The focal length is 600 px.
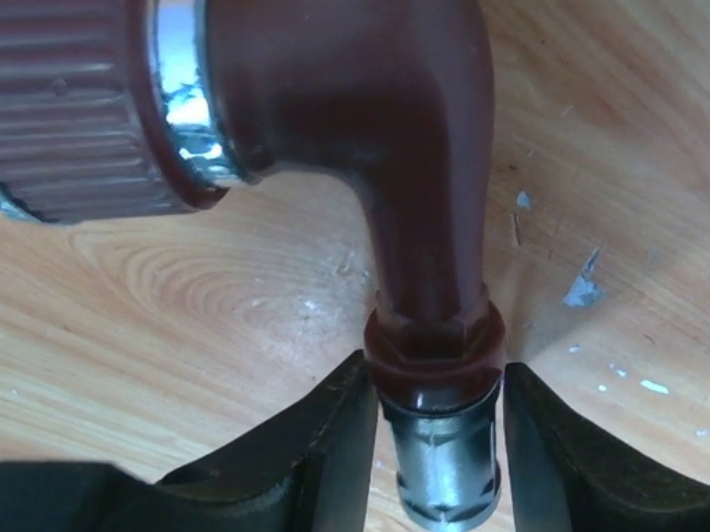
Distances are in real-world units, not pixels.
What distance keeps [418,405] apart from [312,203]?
0.046 m

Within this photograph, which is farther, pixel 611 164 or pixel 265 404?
pixel 265 404

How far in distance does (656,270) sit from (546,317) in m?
0.027

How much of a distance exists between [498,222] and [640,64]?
40mm

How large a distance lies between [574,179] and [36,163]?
0.278 ft

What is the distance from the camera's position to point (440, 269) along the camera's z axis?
9.4 cm

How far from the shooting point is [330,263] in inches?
5.34

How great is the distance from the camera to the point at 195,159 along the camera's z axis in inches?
3.14

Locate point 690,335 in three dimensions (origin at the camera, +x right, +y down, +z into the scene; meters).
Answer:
(0.079, 0.016, 0.129)

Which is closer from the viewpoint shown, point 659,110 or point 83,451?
point 659,110

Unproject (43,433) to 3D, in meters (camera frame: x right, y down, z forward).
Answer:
(-0.106, 0.058, 0.217)

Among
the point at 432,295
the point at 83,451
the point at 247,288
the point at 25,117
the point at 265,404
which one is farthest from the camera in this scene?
the point at 83,451

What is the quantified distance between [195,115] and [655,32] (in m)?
0.069

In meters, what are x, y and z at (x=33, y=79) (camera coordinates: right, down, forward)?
(-0.036, -0.021, 0.074)

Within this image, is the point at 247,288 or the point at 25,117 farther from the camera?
the point at 247,288

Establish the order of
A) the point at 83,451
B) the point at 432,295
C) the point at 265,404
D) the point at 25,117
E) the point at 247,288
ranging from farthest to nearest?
the point at 83,451, the point at 265,404, the point at 247,288, the point at 432,295, the point at 25,117

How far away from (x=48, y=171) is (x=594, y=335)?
113 millimetres

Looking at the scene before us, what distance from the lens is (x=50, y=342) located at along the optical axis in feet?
0.582

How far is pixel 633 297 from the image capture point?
0.409ft

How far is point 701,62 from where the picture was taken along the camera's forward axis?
0.291 feet

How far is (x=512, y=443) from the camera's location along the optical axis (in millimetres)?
115

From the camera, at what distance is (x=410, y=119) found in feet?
0.250

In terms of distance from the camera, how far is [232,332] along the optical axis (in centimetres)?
15.9
